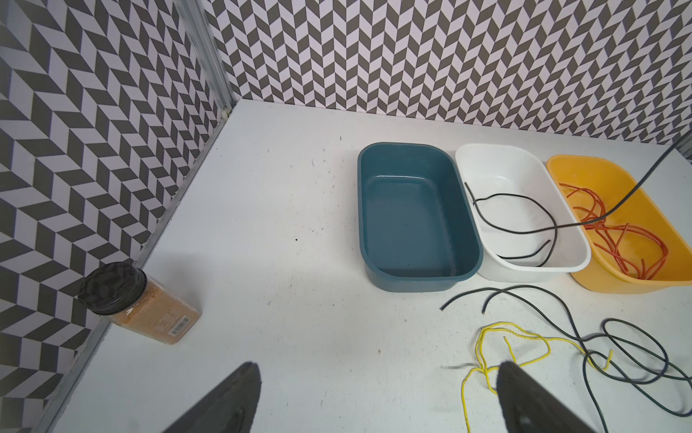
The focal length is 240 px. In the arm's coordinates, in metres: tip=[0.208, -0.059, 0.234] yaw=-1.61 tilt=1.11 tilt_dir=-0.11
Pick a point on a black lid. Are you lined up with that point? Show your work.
Black lid: pixel (114, 288)
Where the gripper would land, going straight down: (342, 410)
Offset right in the image ≈ -0.212 m
Offset up in the image ≈ 0.082 m
Image right, in the arm's axes = (cos(yaw), sin(yaw)) = (cos(-1.61), sin(-1.61)) = (-0.039, -0.999)
Image up, in the arm's axes = (-sin(yaw), cos(yaw)) = (0.999, -0.039)
Move = offset right × image right + offset up × image up = -0.212 × (-0.039, -0.999) + 0.082 × (0.999, -0.039) = (0.090, 0.209) m
Goal = tip + move = (0.208, -0.059) + (0.090, 0.209) = (0.298, 0.150) m
Length of the move = √(0.090² + 0.209²) = 0.228 m
Lined up (within 0.02 m)? 0.228 ≥ 0.02, so no
